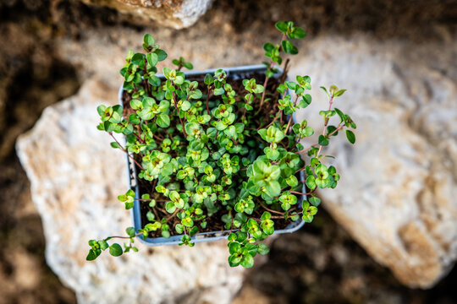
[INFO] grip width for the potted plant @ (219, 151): 4.2 inches
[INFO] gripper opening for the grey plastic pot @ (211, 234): 4.1 inches
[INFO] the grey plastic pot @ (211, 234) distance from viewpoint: 12.1 inches
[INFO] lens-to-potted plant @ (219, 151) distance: 10.6 inches
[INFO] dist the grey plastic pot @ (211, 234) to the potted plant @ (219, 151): 2.3 inches
